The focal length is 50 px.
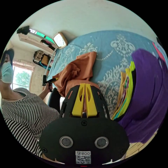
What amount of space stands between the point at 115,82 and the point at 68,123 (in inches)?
16.32

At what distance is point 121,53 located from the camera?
32.9 cm

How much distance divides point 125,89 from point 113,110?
7.42 inches

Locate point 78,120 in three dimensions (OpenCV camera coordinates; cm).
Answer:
(-0.7, 4.0, 4.8)

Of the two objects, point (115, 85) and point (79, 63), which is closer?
point (115, 85)

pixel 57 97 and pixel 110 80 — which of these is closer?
pixel 110 80

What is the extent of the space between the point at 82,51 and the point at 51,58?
3.629 ft

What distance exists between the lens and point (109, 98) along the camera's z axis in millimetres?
357

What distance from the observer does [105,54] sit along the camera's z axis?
1.388ft

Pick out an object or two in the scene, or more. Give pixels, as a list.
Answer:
- purple garment (148,87)
- window (21,77)
- clock (60,40)

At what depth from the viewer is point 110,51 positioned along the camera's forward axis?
0.39m

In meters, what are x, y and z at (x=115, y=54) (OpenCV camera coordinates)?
(0.301, -0.301, 0.361)

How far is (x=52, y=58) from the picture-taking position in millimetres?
2244

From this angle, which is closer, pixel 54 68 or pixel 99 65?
pixel 99 65

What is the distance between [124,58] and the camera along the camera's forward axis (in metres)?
0.31

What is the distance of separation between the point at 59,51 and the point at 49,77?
748 millimetres

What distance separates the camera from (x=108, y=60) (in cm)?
40.1
